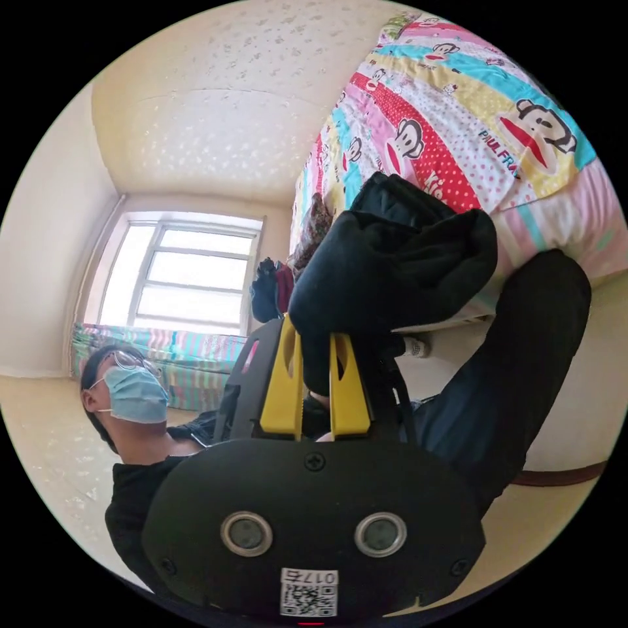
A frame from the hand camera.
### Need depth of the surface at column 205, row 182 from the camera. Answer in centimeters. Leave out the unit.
153

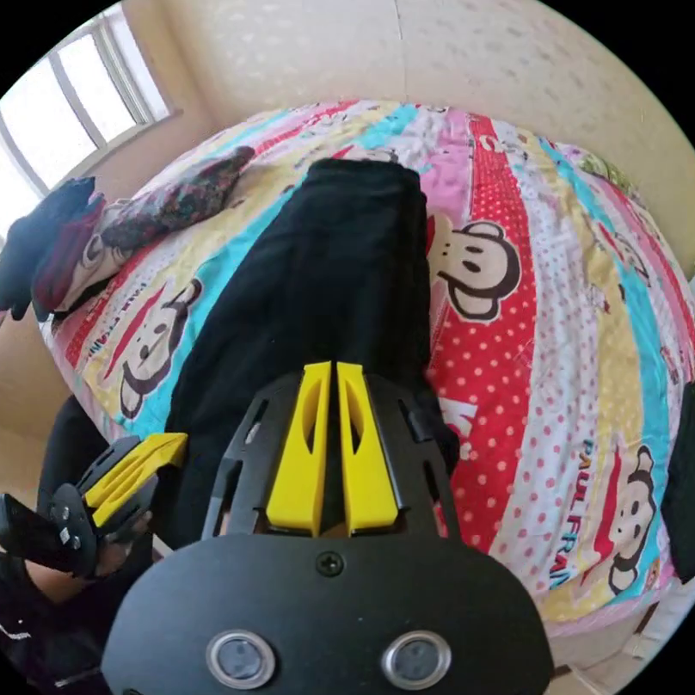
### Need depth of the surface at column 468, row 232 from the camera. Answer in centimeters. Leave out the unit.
31

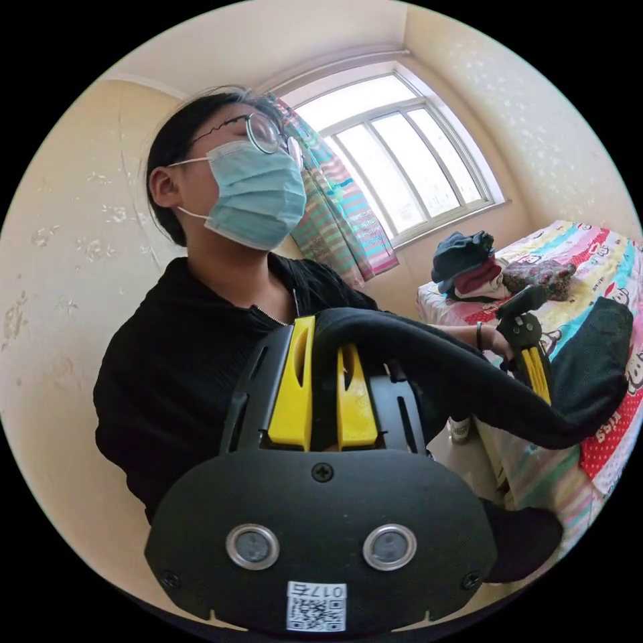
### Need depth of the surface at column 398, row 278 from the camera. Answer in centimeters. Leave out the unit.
153

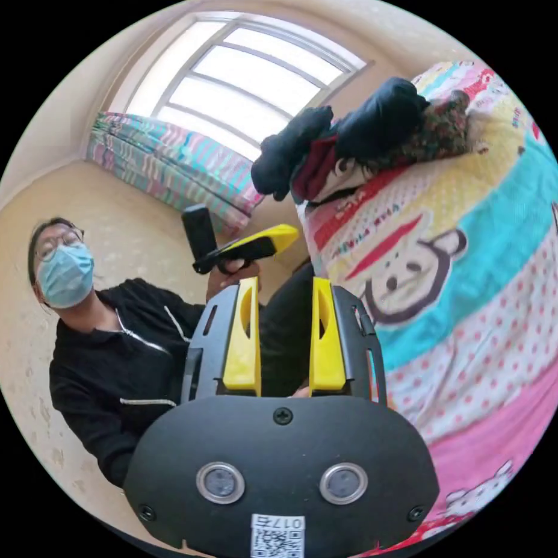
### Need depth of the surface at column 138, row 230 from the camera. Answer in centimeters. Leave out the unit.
94

